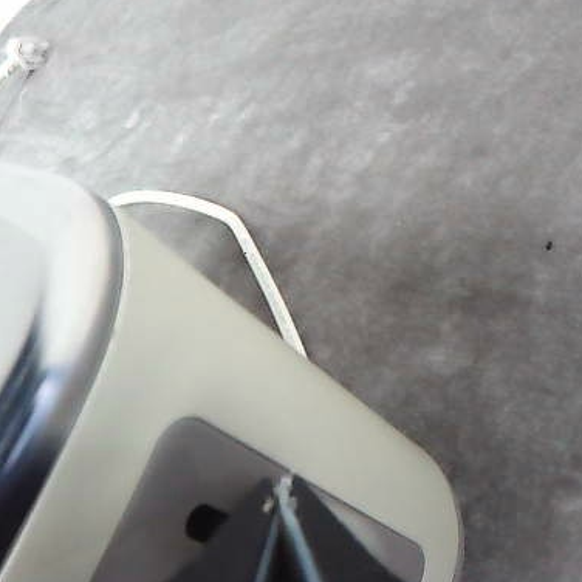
Along the camera's viewing axis, the single point at x=279, y=497 is 12.0 cm out.
Aligning the fingers with the single point at x=279, y=497, as seen in the wrist camera, takes a vertical move of 0.7 cm up.
